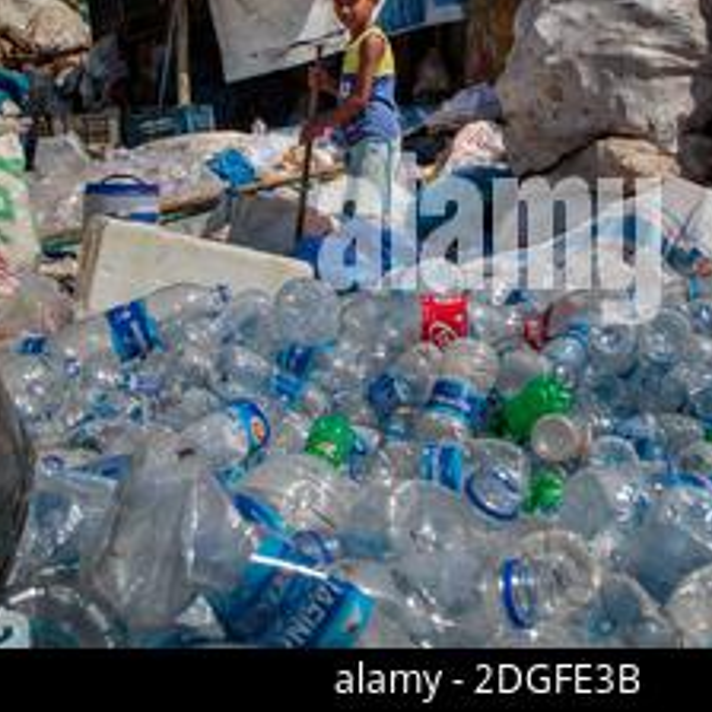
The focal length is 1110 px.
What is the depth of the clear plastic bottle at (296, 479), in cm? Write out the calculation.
Edge pixels: (238, 483), (353, 483)
Actual size: about 21.6 cm
Size in pixels = 353 - 238 = 115 px
Distance = focal length * actual size / size in pixels = 1110 * 21.6 / 115 = 208.5 cm
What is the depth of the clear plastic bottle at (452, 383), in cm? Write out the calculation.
Edge pixels: (473, 340), (441, 439)
Actual size: about 25.5 cm
Size in pixels = sqrt((473 - 441)^2 + (439 - 340)^2) = 104 px
Distance = focal length * actual size / size in pixels = 1110 * 25.5 / 104 = 272.2 cm
